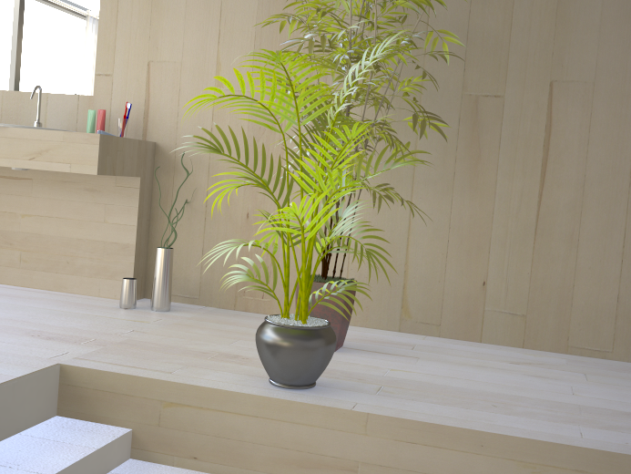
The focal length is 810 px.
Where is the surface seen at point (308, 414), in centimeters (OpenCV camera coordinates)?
(-2, 52, 239)

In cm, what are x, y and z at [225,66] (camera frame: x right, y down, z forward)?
(-43, -81, 384)

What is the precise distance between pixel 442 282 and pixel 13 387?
193 centimetres

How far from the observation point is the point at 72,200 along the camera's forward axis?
3934 mm

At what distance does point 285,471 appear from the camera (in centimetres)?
242

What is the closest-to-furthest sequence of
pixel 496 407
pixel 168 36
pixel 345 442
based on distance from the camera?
pixel 345 442 → pixel 496 407 → pixel 168 36

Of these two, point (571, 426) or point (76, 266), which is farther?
point (76, 266)

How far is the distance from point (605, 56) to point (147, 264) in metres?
2.32

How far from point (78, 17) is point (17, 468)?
102 inches

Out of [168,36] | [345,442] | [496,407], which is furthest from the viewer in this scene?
[168,36]

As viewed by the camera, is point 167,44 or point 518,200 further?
point 167,44

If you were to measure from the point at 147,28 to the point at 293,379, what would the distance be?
2.19m

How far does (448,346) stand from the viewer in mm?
3431

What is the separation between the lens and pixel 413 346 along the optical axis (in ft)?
11.0

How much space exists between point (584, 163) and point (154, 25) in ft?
6.96

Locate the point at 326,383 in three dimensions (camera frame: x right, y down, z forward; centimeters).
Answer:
(4, 48, 264)

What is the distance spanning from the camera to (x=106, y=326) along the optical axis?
10.6 ft

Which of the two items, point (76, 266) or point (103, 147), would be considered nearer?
point (103, 147)

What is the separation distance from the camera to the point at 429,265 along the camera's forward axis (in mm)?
3630

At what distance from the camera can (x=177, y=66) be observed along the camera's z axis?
3.90 m

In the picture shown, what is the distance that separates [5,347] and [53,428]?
0.42 meters

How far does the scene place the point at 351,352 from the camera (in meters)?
3.15

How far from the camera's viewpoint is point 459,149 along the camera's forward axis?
11.7ft
